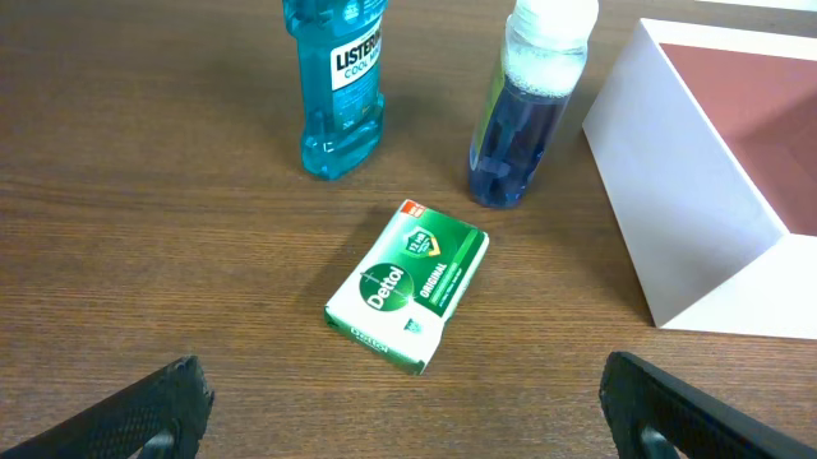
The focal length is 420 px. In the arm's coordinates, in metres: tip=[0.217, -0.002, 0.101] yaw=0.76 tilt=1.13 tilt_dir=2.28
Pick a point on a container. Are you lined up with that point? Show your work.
Container: pixel (675, 191)
Where the gripper would land if it went straight down: below the picture
Offset right in the picture ~ 0.157 m
Offset up in the picture ~ 0.131 m
Picture right, in the arm's axes = (cos(yaw), sin(yaw)) = (cos(0.76), sin(0.76)) = (0.725, 0.689)
Picture up, in the arm's axes = (-sin(yaw), cos(yaw)) = (-0.689, 0.725)
Move = offset right * picture right + offset up * picture up = 0.157 * (0.725, 0.689) + 0.131 * (-0.689, 0.725) = (0.024, 0.203) m
Target = tip + move = (0.217, -0.002) + (0.024, 0.203) = (0.241, 0.201) m
Length of the move = sqrt(0.024**2 + 0.203**2) = 0.204 m
Lined up (within 0.02 m)? 0.204 >= 0.02, so no
